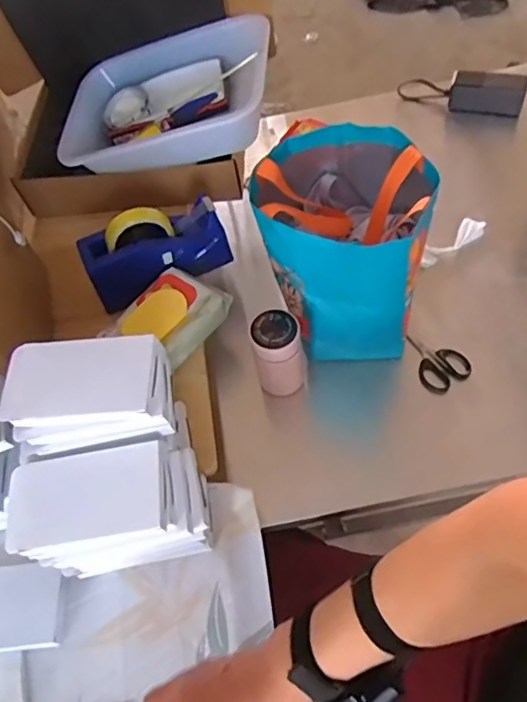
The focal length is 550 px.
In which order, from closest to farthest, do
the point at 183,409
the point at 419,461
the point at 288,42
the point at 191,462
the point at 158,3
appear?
the point at 191,462 → the point at 183,409 → the point at 419,461 → the point at 158,3 → the point at 288,42

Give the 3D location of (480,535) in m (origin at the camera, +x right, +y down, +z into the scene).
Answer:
(0.137, 0.117, 0.351)

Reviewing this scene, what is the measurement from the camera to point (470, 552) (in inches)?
14.09

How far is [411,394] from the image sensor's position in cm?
79.6

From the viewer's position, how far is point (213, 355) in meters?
0.91

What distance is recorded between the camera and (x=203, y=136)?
820mm

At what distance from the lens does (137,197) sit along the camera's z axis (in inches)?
35.95

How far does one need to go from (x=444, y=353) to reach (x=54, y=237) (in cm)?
63.6

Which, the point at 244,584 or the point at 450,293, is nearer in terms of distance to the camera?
the point at 244,584

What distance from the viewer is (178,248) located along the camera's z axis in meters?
0.79

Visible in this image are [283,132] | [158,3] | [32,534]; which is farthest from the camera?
[283,132]

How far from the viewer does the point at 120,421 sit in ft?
1.76

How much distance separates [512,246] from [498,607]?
676mm

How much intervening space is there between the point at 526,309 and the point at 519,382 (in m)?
0.13

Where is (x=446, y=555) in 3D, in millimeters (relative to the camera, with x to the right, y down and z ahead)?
(121, 136, 367)

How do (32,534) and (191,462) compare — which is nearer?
(32,534)

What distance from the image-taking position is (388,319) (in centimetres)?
70.3

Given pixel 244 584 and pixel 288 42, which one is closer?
pixel 244 584

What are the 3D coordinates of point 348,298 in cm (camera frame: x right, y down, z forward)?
(10.2, -6.3, 67.0)

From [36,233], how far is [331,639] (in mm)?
768

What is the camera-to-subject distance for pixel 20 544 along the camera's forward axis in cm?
51.7

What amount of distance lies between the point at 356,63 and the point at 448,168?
4.159 feet

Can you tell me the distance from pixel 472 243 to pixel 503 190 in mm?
138
